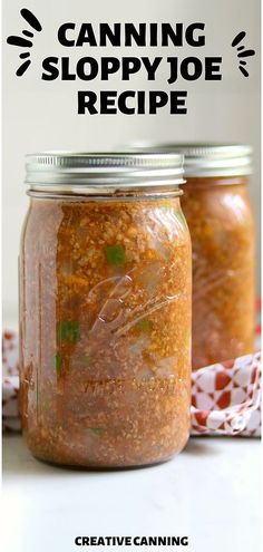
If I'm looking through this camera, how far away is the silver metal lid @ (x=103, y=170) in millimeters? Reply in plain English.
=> From the viewpoint of this photo, the silver metal lid @ (x=103, y=170) is 796 mm away.
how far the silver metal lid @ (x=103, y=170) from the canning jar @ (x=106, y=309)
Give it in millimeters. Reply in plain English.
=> The distance of the silver metal lid @ (x=103, y=170) from the canning jar @ (x=106, y=309) is about 78 mm.
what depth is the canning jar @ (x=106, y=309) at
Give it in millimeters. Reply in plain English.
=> Measured from the camera, the canning jar @ (x=106, y=309) is 791 mm away.
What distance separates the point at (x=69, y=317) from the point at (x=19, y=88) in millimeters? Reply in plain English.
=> The direct distance between the point at (x=69, y=317) and the point at (x=19, y=88) works out to 385 mm.
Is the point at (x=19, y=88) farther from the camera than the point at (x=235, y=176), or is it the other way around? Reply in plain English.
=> As for the point at (x=19, y=88) and the point at (x=235, y=176), the farther away is the point at (x=19, y=88).
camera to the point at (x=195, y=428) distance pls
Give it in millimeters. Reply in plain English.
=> The range from the camera to the point at (x=195, y=428) is 871 mm.
